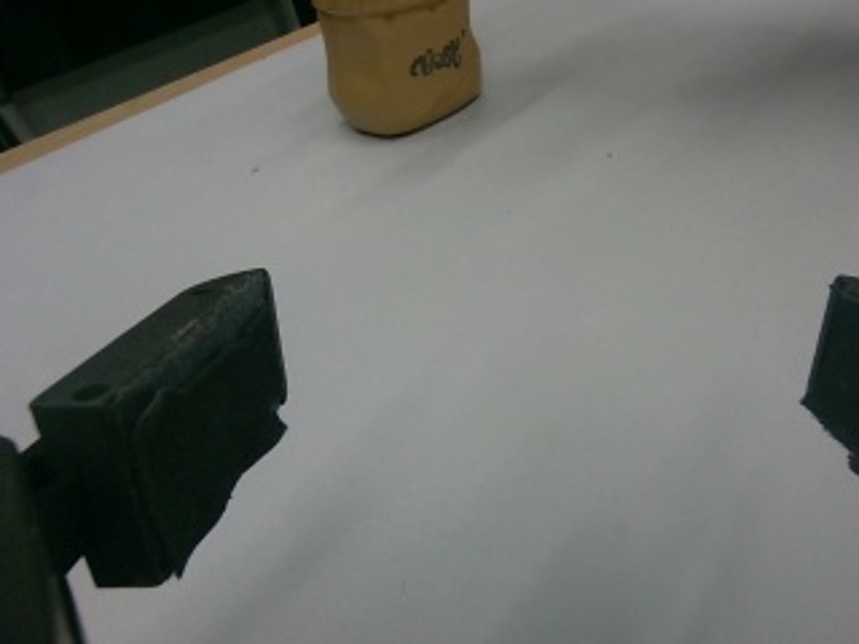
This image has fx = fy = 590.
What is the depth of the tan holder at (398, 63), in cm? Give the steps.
Actual span ≈ 7.8 cm
Opposite edges: (328, 68), (479, 68)
Apparent span = 479 - 328 = 151 px
Depth = focal length × actual span / apparent span = 590 × 7.8 / 151 = 30.5 cm
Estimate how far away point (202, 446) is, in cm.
7.5
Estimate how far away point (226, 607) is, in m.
0.140
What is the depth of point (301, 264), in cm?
23.7
